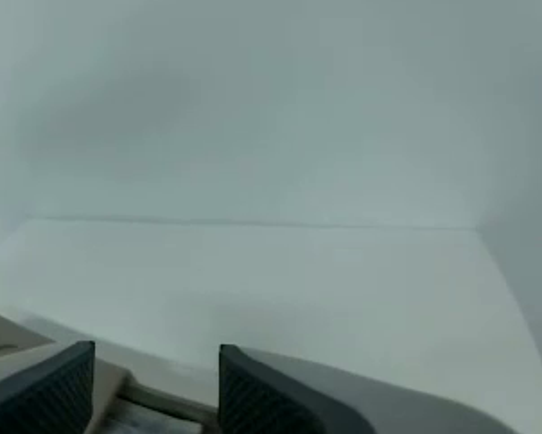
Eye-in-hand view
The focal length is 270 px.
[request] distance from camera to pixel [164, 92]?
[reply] 29.5 centimeters
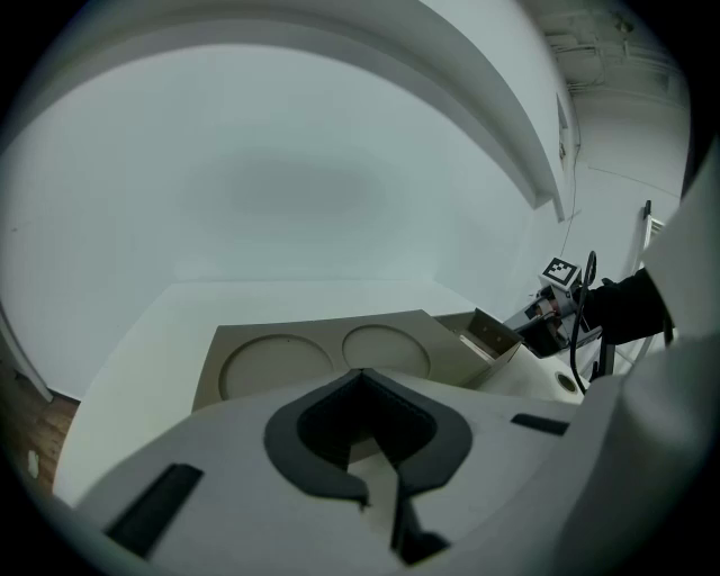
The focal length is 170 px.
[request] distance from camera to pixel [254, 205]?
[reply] 30.1 centimeters
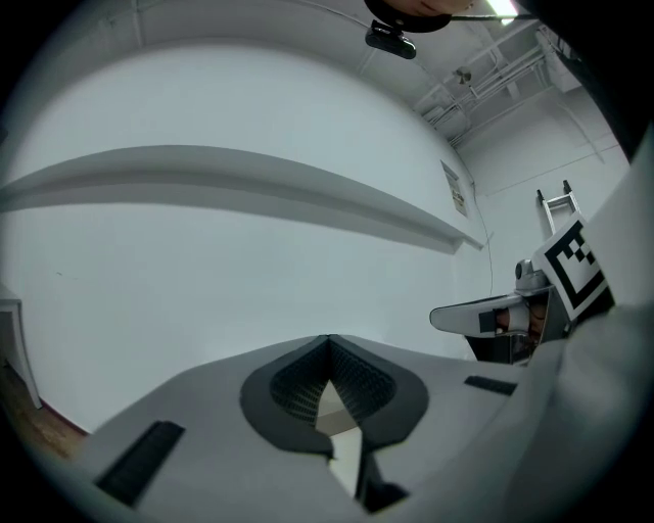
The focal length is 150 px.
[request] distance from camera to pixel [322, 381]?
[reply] 9.4 centimeters
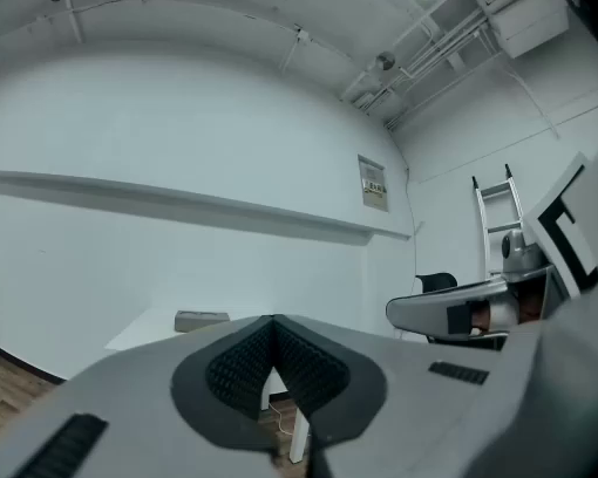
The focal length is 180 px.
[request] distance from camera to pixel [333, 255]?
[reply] 158.0 centimeters
